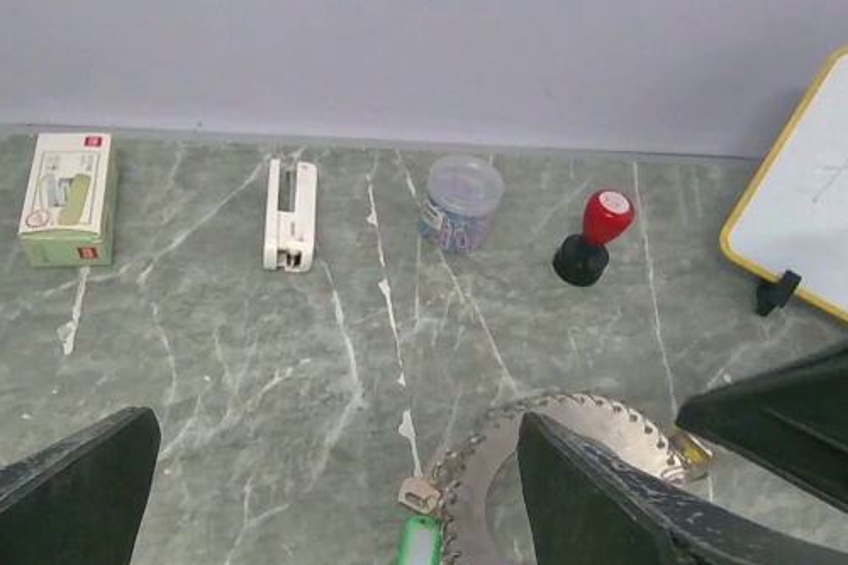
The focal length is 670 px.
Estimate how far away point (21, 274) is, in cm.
47.2
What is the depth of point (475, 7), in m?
0.545
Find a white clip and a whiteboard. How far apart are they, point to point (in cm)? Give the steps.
White clip: at (290, 187), depth ≈ 52.5 cm
Whiteboard: at (823, 212), depth ≈ 54.3 cm
Gap in the image plane ≈ 43.8 cm
Depth gap = 54.3 - 52.5 = 1.8 cm
Distance = √(gap in the image plane² + depth gap²) = √(43.8² + 1.8²) = 43.8 cm
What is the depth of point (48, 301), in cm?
46.1
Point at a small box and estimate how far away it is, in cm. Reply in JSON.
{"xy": [68, 212], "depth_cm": 46.1}
